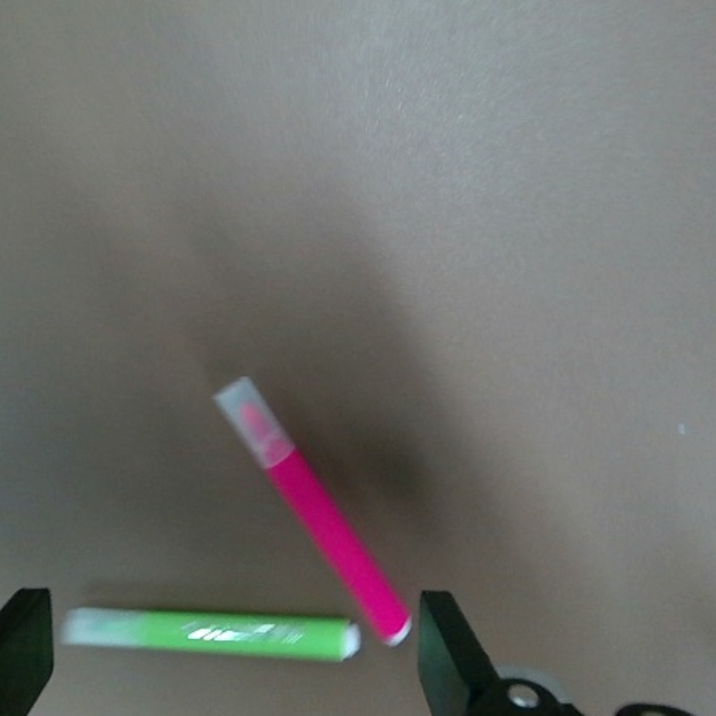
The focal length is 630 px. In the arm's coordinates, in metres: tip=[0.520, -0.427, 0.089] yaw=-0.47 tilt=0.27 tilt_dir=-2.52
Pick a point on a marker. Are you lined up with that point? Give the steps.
Marker: at (242, 403)
Going straight down, the gripper lands at: (278, 455)
Gap right in the picture ≈ -0.014 m
Gap up in the picture ≈ 0.020 m
Picture right, in the arm's axes = (cos(yaw), sin(yaw)) = (cos(-0.47), sin(-0.47)) = (0.892, -0.453)
Picture up, in the arm's axes = (-sin(yaw), cos(yaw)) = (0.453, 0.892)
Move = gap right × picture right + gap up × picture up = -0.014 × (0.892, -0.453) + 0.020 × (0.453, 0.892) = (-0.003, 0.024) m
Goal = tip + move = (0.520, -0.427) + (-0.003, 0.024) = (0.517, -0.403) m
Distance to move = √((-0.003)² + 0.024²) = 0.024 m
Lined up (within 0.02 m)? 0.024 ≥ 0.02, so no
